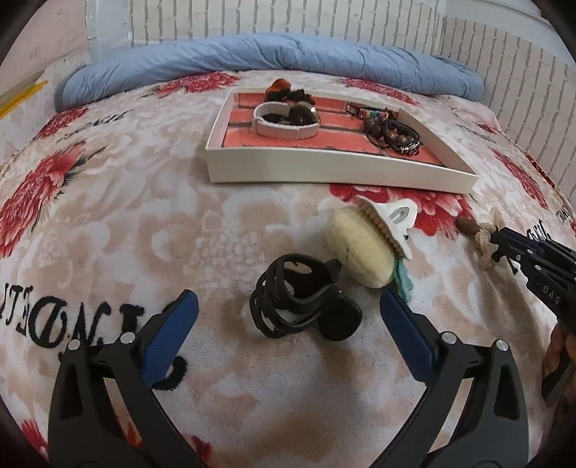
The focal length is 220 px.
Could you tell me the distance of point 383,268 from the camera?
0.113 meters

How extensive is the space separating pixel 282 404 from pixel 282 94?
0.319 meters

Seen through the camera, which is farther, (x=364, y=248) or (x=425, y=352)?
(x=364, y=248)

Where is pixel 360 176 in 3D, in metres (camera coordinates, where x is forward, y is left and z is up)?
(0.197, -0.068, 0.050)

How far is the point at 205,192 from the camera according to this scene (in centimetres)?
18.1

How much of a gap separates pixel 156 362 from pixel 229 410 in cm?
5.1

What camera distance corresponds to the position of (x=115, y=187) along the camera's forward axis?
178 mm

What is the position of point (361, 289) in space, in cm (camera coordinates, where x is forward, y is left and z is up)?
(13.7, -4.8, -3.9)

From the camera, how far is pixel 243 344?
0.108 m

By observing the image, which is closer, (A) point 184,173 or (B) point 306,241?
(B) point 306,241

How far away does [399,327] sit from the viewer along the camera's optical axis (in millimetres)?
84

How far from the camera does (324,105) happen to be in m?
0.352

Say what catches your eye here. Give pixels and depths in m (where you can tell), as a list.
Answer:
- rolled blue duvet (273,58): 0.584 m
- white tray (324,169): 0.187 m
- bracelet (482,238)
- white bangle (284,129)

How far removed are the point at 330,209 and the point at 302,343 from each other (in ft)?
0.364

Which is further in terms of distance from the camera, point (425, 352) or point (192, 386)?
point (192, 386)

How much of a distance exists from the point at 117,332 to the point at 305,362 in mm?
115

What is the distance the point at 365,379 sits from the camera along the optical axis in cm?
9.7

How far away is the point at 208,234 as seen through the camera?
15.4 centimetres
